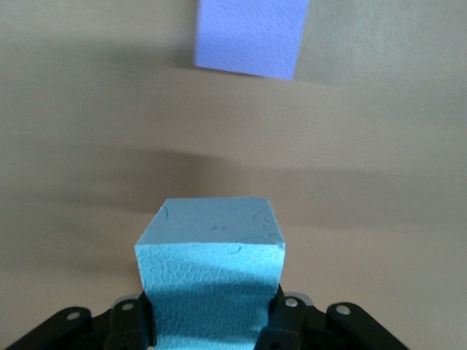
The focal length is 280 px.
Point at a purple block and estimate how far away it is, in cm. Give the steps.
Pixel: (250, 36)
Endpoints: (196, 28), (301, 40)
Size in pixels = √((301 − 196)² + (40 − 28)²) = 106 px
True size ≈ 5.9 cm
Depth = focal length × true size / size in pixels = 280 × 5.9 / 106 = 15.6 cm
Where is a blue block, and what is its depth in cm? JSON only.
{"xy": [210, 281], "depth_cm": 11.5}
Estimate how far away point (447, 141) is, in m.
0.239
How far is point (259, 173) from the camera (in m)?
0.257
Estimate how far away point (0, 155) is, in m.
0.257
